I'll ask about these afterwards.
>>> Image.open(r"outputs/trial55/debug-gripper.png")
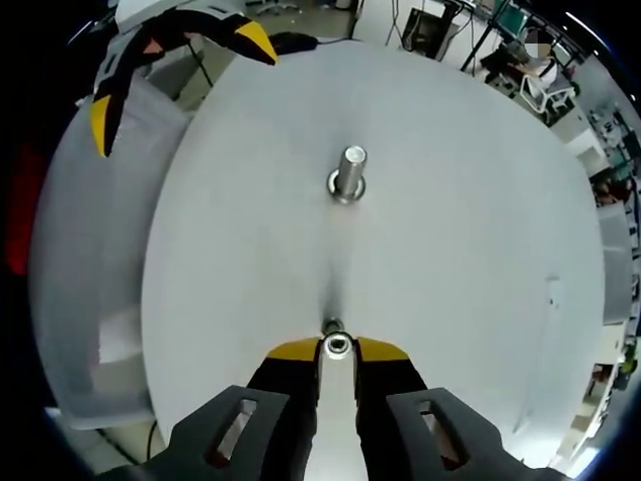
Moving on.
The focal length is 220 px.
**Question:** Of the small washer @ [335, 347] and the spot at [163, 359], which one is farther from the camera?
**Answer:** the spot at [163, 359]

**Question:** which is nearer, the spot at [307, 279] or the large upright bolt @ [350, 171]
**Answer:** the large upright bolt @ [350, 171]

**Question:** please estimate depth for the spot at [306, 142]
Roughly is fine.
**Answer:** around 224 mm

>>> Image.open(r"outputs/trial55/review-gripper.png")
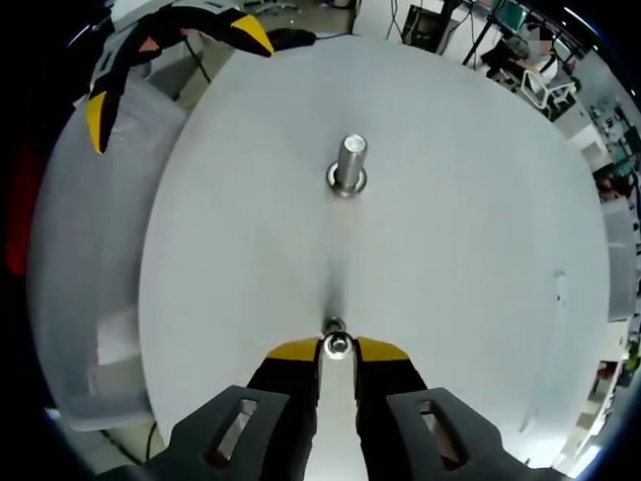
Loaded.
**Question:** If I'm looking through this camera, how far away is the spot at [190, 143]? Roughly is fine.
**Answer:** around 219 mm

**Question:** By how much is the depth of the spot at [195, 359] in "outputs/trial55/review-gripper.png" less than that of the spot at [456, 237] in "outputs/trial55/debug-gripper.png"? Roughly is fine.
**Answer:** 37 mm

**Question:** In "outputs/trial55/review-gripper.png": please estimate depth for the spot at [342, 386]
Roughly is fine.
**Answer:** around 161 mm

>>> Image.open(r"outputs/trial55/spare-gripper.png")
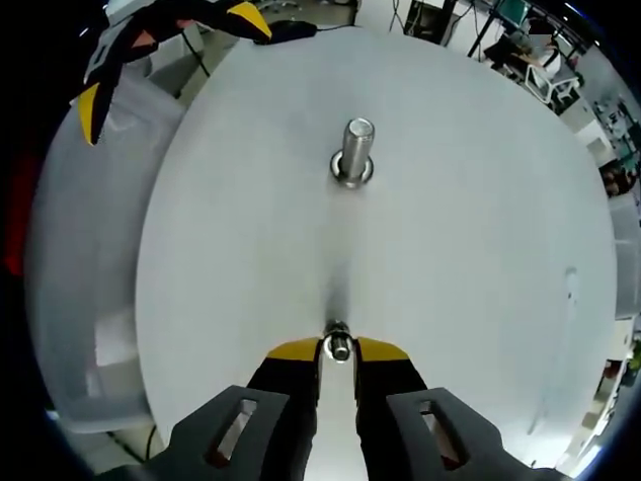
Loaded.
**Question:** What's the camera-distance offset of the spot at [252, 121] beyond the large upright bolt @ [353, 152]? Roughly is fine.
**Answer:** around 68 mm

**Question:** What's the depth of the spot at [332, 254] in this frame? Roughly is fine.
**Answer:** around 171 mm

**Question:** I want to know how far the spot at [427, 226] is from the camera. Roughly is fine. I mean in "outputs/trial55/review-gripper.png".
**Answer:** around 192 mm

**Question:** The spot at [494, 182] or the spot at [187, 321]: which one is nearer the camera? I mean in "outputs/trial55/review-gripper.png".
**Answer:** the spot at [187, 321]

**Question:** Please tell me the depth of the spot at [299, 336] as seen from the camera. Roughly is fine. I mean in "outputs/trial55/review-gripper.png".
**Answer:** around 172 mm

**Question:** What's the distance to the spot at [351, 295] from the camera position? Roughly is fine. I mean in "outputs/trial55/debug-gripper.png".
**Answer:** around 189 mm

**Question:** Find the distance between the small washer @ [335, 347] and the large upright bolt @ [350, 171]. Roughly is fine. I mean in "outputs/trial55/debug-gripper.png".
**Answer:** around 123 mm

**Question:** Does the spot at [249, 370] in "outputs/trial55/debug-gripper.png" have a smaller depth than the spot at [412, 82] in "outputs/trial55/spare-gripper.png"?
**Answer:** yes

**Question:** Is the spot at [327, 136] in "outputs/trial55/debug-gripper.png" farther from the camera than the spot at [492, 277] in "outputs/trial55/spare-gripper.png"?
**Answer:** yes

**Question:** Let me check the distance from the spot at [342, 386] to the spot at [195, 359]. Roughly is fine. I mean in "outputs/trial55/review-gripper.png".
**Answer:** around 147 mm

